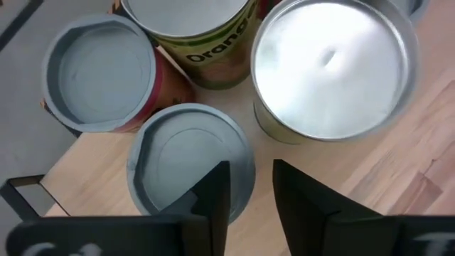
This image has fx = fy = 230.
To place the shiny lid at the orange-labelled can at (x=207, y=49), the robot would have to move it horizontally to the left in the image.
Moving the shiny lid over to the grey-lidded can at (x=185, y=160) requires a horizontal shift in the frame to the left.
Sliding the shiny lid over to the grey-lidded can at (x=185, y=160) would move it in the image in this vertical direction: down.
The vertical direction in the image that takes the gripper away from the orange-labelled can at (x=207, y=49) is down.
